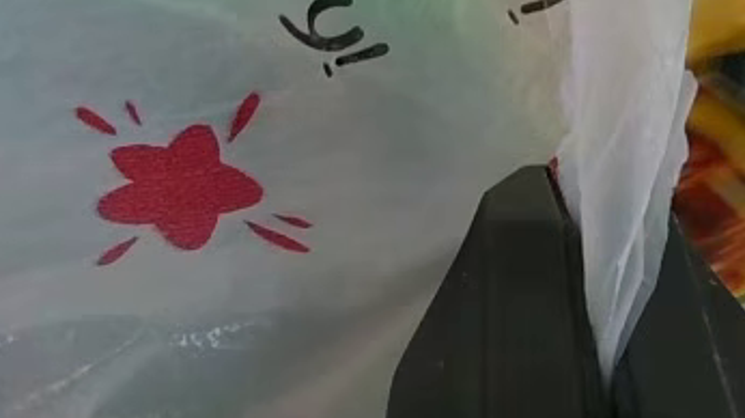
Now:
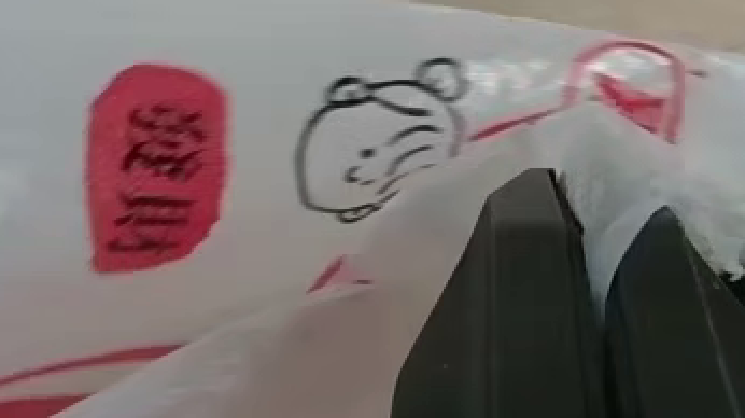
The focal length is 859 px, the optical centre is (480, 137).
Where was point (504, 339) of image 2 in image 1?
on the gripper
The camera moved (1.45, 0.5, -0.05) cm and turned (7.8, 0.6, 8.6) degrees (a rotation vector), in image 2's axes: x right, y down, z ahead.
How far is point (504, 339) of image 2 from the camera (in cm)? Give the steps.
Same point in image 1: it moves with the camera, so can't triangulate
Estimated depth ~ 6.6 cm
